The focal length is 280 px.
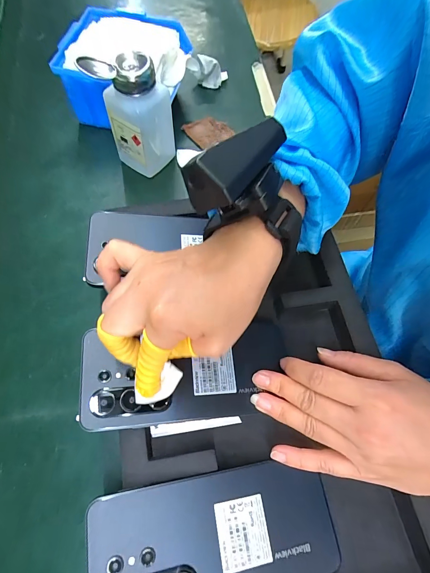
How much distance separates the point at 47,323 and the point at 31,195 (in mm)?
175

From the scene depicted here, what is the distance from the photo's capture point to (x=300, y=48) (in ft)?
0.834

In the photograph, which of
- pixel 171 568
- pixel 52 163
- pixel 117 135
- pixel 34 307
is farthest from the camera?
pixel 52 163

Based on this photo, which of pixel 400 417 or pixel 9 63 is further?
pixel 9 63

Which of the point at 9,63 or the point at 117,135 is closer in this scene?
the point at 117,135

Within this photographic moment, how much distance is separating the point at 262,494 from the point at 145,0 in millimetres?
780

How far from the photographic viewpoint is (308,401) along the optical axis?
201mm

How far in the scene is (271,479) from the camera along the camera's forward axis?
0.197 meters

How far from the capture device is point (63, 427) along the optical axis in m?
0.224

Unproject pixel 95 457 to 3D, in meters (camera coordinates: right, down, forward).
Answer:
(-0.098, 0.140, 0.211)

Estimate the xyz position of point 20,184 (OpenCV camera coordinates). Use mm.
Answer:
(-241, -123, 350)

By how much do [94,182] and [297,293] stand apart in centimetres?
27.0

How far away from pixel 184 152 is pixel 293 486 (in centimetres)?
36.4

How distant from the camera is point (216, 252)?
0.188m

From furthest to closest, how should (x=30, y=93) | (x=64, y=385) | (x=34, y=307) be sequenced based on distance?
(x=30, y=93) → (x=34, y=307) → (x=64, y=385)

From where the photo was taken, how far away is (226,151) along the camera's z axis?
0.168 metres

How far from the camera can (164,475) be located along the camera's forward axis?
189 mm

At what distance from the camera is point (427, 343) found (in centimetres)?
20.9

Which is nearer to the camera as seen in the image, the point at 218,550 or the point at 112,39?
the point at 218,550

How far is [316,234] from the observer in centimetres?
22.4

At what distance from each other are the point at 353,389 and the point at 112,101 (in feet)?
1.094

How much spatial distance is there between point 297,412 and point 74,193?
1.100 feet

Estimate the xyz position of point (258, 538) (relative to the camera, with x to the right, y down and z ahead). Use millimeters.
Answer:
(30, 175, 179)
